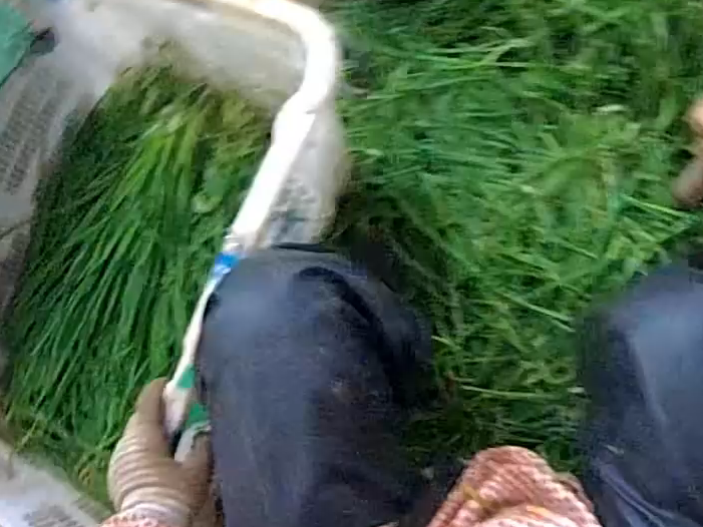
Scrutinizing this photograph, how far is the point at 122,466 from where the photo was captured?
1.620ft

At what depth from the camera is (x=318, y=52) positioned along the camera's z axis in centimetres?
53.3

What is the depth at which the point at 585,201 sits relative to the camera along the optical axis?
0.669 meters

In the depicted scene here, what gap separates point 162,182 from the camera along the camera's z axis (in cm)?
81.7

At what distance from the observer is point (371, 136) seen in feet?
2.720
